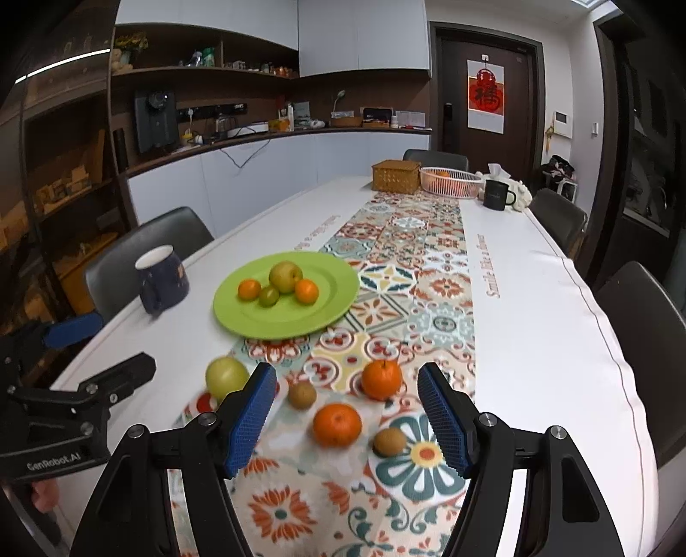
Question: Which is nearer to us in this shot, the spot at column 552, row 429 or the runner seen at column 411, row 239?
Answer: the spot at column 552, row 429

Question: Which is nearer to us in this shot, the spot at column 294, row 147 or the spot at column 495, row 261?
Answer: the spot at column 495, row 261

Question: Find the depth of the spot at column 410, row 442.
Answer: 20.7 cm

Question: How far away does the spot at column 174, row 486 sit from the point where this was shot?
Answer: 15.6 cm

